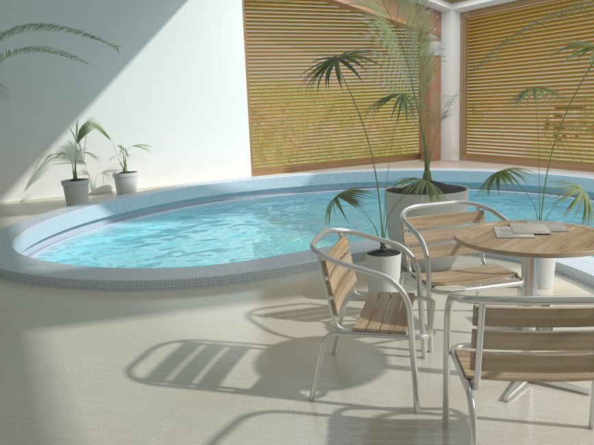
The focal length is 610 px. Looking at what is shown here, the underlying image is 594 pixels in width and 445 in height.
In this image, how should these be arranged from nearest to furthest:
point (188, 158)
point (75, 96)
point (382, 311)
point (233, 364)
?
1. point (382, 311)
2. point (233, 364)
3. point (75, 96)
4. point (188, 158)

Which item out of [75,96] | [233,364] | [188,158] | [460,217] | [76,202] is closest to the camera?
[233,364]

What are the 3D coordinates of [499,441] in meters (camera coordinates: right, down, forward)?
(0.81, 0.88, 2.46)

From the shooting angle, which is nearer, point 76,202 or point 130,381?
point 130,381

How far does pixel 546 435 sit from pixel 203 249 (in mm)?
5038

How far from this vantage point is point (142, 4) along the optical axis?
33.1 ft

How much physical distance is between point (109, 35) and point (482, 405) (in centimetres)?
904

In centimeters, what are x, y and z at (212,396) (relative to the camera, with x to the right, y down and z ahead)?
(-41, 84, 293)

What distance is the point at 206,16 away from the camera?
418 inches

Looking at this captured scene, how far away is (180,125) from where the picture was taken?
421 inches

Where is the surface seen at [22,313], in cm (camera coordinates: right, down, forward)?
(-194, 64, 425)

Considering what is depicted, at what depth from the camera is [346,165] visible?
12.6 meters

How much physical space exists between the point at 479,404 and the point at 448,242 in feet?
6.80

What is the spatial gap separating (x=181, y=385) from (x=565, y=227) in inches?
80.2

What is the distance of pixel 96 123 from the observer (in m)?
10.0

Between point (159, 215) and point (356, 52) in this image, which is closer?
point (356, 52)

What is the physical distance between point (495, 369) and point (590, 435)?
0.71 m

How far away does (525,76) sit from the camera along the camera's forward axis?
1146 cm

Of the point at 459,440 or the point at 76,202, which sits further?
the point at 76,202

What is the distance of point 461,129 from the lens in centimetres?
1278

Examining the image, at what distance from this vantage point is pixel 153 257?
22.1 feet

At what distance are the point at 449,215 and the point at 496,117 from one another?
30.4ft

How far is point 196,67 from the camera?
35.0 feet
